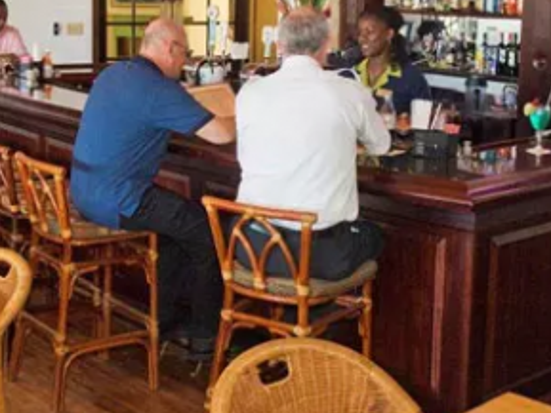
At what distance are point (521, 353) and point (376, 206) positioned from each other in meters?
0.78

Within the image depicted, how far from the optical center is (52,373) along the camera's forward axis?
16.6 ft

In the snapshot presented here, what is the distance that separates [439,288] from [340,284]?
0.41 metres

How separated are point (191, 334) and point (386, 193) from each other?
1331 mm

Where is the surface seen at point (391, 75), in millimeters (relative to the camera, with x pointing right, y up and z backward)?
(615, 696, -6139)

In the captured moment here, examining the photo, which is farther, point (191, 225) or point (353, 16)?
point (353, 16)

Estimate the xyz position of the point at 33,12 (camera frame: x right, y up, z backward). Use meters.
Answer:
(-2.25, 1.81, -10.71)

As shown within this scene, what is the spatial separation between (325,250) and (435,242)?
449mm

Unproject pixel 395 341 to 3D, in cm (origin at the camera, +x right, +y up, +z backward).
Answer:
(45, -51, -438)

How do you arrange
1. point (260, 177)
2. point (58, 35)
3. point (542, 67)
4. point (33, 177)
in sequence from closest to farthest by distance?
point (260, 177)
point (33, 177)
point (542, 67)
point (58, 35)

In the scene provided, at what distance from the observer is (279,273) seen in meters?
4.01

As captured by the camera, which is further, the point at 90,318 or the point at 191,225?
the point at 90,318

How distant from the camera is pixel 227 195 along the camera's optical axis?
492 centimetres

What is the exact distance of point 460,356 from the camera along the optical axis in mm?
4198

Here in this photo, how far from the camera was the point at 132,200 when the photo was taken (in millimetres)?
4621

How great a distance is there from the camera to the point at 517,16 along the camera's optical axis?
7.91 metres

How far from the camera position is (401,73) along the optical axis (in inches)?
241

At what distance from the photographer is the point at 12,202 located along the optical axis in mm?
5056

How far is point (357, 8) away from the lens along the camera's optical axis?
8762 millimetres

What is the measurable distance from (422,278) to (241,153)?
801mm

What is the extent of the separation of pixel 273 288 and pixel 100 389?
1.25 meters

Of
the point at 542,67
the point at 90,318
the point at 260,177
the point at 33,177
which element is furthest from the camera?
the point at 542,67

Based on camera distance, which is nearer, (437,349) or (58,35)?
(437,349)
